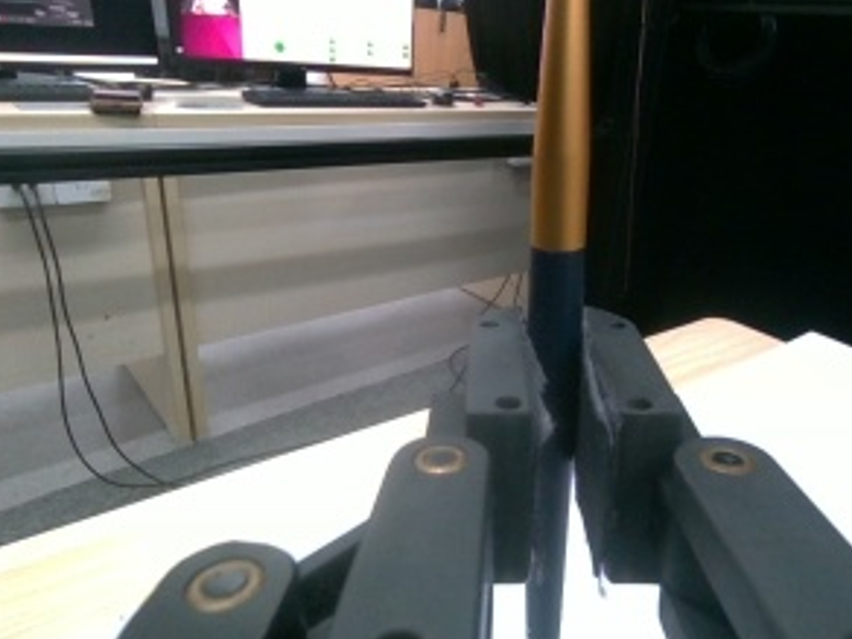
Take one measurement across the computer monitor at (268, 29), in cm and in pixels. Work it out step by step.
Real size ≈ 61.2 cm
Edge pixels: (167, 29), (412, 29)
Size in the image = 412 − 167 = 245 px
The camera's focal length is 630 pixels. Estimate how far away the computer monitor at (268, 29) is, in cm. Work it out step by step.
Depth = focal length × real size / size in the image = 630 × 61.2 / 245 = 157.4 cm
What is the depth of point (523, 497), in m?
0.078
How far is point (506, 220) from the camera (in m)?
1.893
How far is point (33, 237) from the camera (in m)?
1.098
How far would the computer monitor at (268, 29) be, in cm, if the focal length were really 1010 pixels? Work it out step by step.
Depth = focal length × real size / size in the image = 1010 × 61.2 / 245 = 252.3 cm
